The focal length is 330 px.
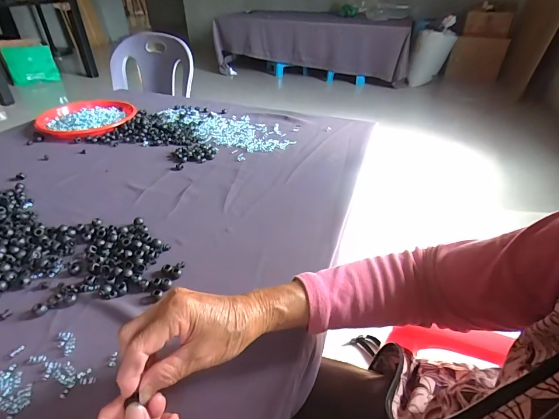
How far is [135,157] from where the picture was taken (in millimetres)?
737

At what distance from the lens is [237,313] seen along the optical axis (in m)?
0.295

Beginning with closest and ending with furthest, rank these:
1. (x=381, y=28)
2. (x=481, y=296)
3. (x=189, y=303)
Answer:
1. (x=189, y=303)
2. (x=481, y=296)
3. (x=381, y=28)

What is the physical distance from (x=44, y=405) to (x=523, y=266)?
0.461 m

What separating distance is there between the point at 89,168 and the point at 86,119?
0.208m

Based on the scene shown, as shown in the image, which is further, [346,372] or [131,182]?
[131,182]

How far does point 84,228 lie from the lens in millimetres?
521

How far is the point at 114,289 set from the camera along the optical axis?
0.424 meters

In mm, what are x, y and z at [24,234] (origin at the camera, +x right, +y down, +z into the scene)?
(-390, 39, 501)

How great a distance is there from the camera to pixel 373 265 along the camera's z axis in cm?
36.4

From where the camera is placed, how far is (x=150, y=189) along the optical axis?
0.619 meters

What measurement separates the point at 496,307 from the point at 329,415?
0.935 ft

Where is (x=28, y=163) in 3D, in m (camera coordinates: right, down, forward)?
(-0.526, -0.097, 0.689)

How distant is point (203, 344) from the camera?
27.6 cm

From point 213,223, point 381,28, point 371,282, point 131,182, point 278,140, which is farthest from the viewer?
point 381,28

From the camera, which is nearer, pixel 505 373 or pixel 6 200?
pixel 505 373

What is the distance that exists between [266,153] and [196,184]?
19.5 centimetres

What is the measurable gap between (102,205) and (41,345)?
26.9cm

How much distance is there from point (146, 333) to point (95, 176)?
0.509 m

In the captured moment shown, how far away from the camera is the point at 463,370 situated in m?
0.417

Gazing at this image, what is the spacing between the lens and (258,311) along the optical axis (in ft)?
1.010

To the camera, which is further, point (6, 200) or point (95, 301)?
point (6, 200)

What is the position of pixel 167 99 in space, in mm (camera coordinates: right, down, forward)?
(-379, -373, 1112)
